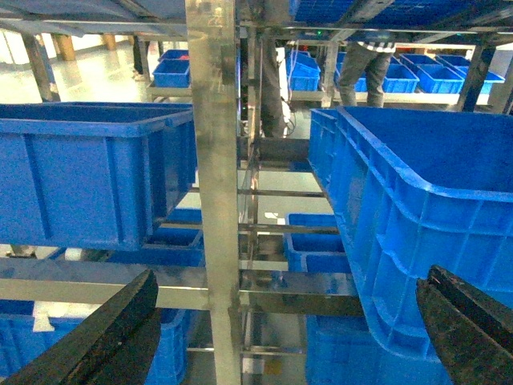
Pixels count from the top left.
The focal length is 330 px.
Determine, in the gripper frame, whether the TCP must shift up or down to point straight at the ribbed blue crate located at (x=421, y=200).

Down.

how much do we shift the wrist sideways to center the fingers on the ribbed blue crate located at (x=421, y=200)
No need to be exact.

Right: 11 centimeters.

